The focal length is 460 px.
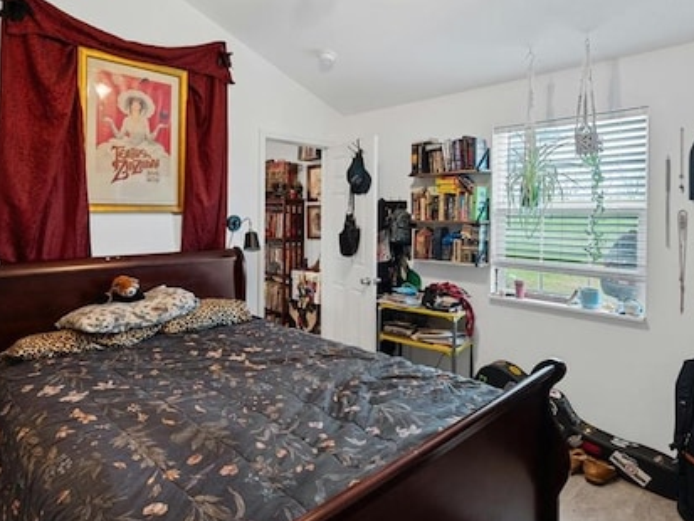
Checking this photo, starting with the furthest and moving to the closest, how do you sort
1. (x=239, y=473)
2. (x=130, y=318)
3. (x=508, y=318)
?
(x=508, y=318) → (x=130, y=318) → (x=239, y=473)

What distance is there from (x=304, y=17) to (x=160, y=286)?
2.01 meters

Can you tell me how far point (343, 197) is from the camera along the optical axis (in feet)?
13.3

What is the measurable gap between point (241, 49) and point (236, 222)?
4.43 feet

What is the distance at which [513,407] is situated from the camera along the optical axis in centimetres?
152

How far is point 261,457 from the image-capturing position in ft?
4.33

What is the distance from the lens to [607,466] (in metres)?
2.86

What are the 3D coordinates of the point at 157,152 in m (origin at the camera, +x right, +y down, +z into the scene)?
(-1.30, -0.74, 2.97)

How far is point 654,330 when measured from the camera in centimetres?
296

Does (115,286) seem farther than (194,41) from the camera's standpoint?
No

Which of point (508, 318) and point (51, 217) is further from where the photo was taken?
point (508, 318)

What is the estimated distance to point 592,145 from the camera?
2.98 meters

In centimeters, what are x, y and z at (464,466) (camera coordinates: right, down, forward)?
(31, 55, 134)

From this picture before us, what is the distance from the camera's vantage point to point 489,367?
318 cm

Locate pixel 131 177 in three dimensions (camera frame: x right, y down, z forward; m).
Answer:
(-1.42, -0.55, 2.87)

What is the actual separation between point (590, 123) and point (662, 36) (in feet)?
1.89

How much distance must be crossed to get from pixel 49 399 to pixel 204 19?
2.75 meters

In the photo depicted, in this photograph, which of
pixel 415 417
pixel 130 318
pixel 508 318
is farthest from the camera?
pixel 508 318

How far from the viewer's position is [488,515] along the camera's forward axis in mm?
1475

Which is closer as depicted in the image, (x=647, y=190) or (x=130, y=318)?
(x=130, y=318)

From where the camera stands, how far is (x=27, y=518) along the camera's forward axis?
4.19ft

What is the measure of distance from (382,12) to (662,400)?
9.31 ft

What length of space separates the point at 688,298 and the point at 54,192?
368 cm
